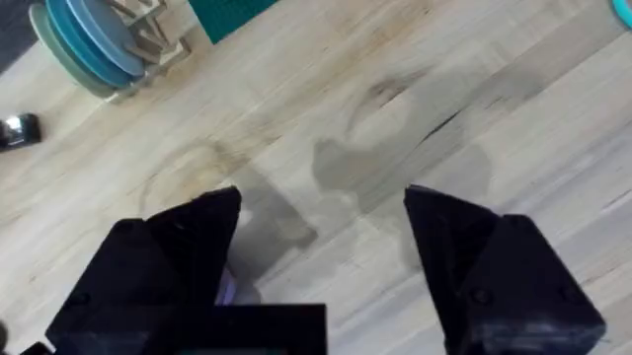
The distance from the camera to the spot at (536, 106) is 392mm.
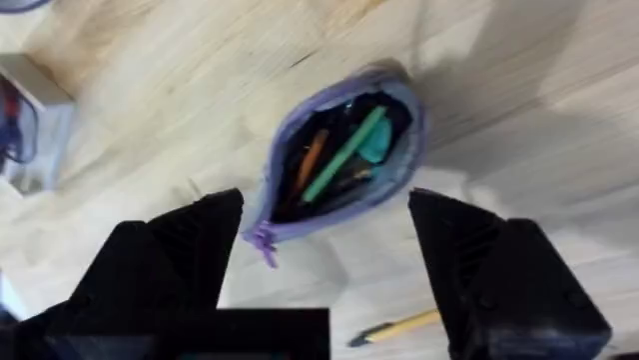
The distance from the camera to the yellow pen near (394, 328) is 412mm.
